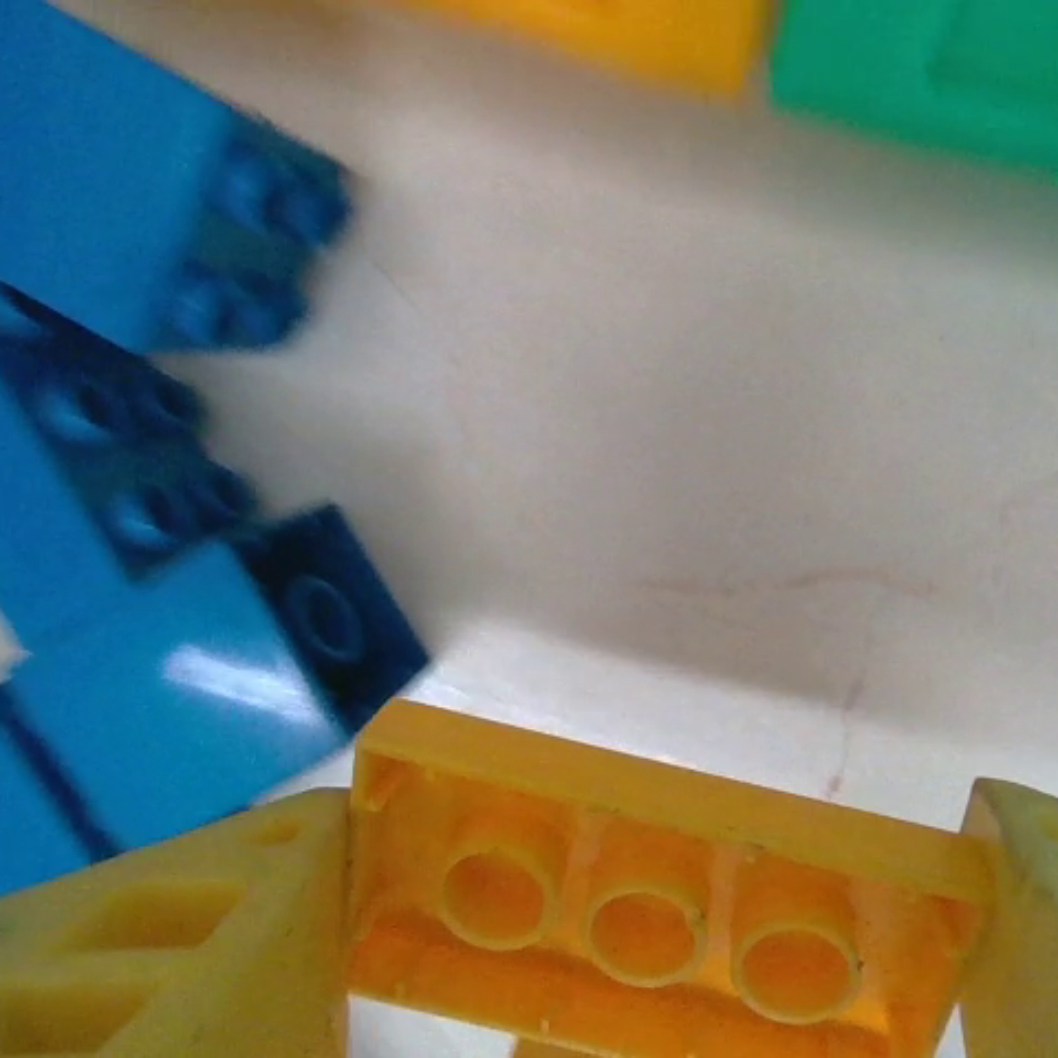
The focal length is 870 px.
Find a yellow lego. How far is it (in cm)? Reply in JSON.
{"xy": [554, 891], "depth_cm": 8.7}
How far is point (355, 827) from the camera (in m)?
0.088
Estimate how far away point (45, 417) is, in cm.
10.8
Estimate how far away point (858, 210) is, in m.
0.122
